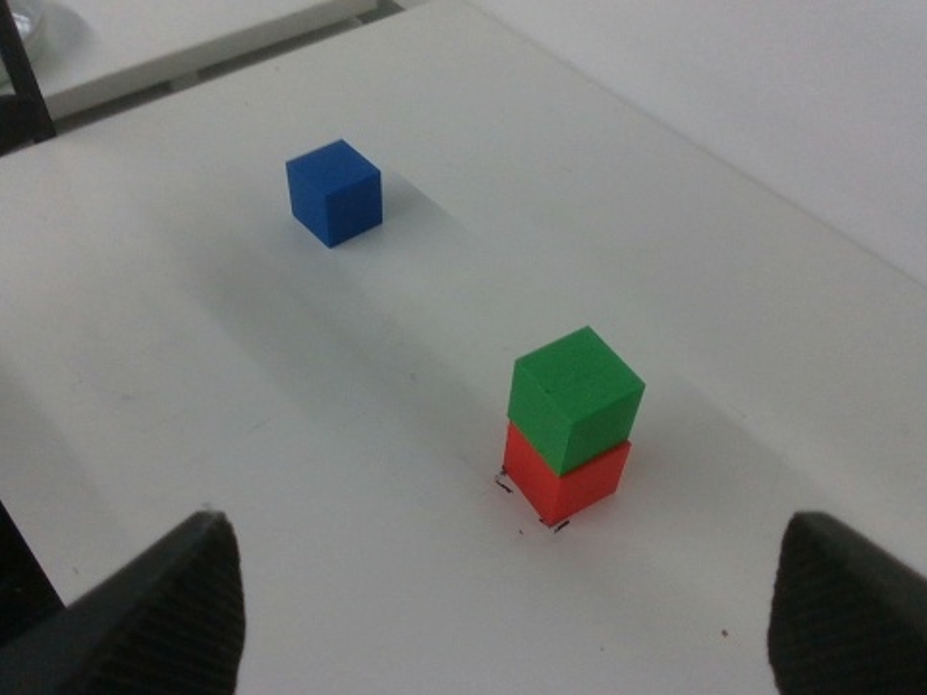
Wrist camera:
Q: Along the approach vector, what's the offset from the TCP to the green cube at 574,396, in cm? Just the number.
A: 30.6
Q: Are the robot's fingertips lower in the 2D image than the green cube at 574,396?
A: yes
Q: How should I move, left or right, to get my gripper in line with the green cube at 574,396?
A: right
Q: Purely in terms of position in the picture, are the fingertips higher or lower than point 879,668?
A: higher
